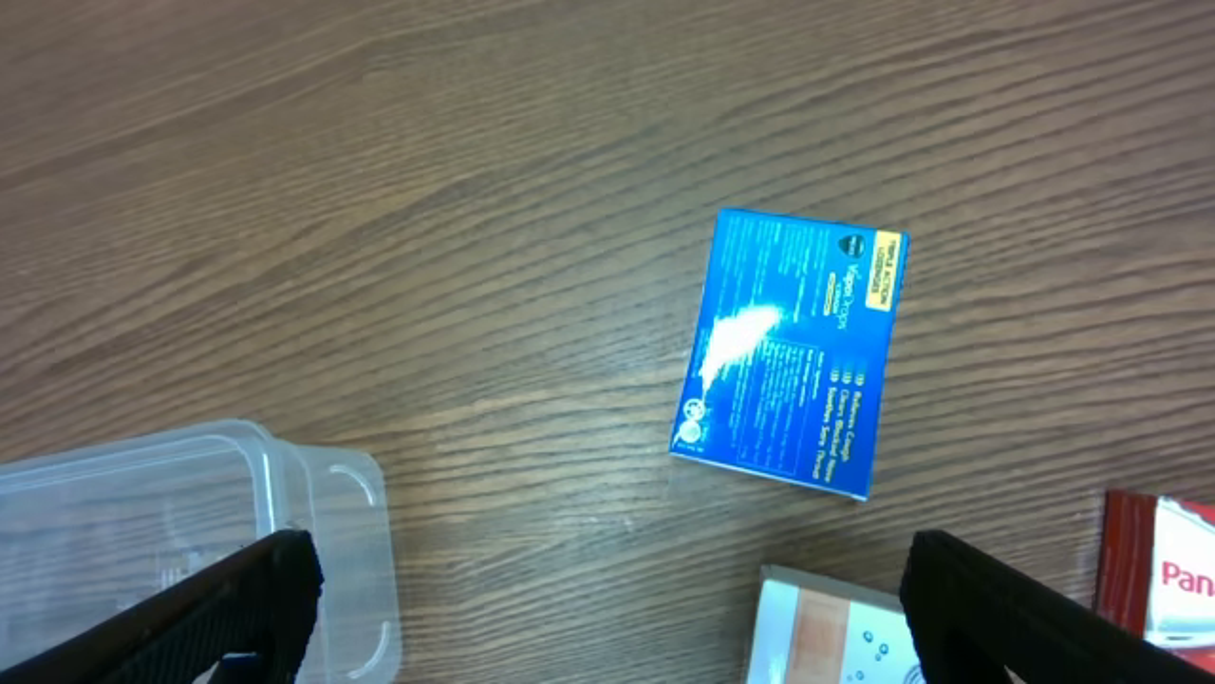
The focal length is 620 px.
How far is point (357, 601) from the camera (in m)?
0.263
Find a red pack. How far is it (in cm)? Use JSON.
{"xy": [1160, 569], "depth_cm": 22.3}
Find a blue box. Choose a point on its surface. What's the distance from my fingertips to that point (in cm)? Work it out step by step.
Where the fingertips would meet: pixel (600, 565), depth ≈ 9.5 cm
Blue box: pixel (794, 356), depth ≈ 26.2 cm
Ahead = object depth − fingertip depth = 26.2 − 9.5 = 16.7 cm
Right of the fingertips ≈ 8.2 cm
Down from the fingertips ≈ -2.8 cm
Straight-line distance = √(ahead² + right² + down²) = √(16.7² + 8.2² + (-2.8)²) = 18.8 cm
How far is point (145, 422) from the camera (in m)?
0.339
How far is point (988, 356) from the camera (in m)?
0.274
